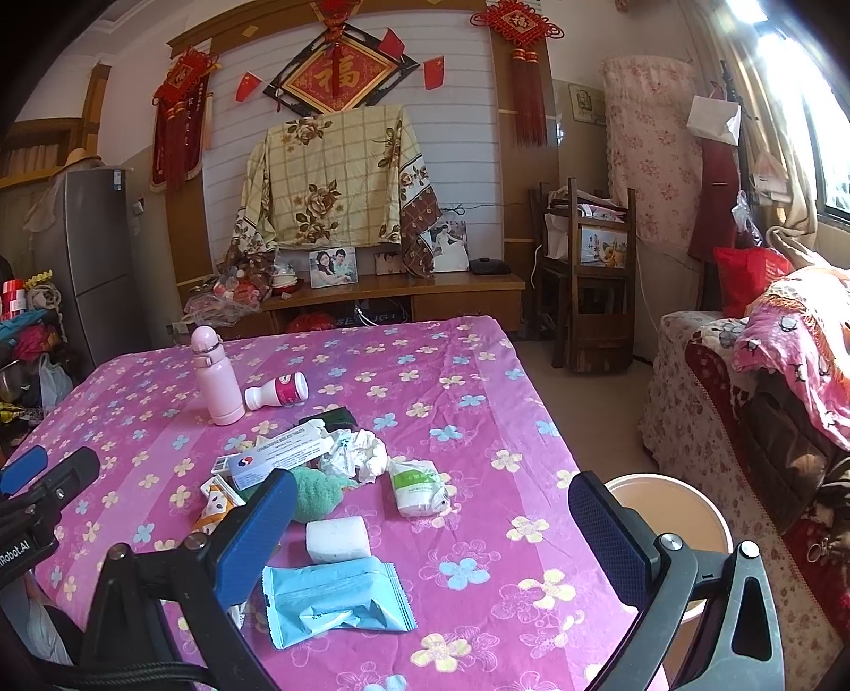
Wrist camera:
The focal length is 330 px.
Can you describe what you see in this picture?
A living room with red Chinese decorations on the wall and a table with a purple floral cloth holding a pink bottle, a blue packet and other small items, seen past a robot's gripper jaws.
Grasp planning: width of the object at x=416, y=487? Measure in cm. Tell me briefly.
Close to 6 cm.
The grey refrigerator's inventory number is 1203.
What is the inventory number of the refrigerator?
It is 1203.
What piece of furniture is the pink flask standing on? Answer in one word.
Table
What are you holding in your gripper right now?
I'm not holding anything; my gripper is open and empty.
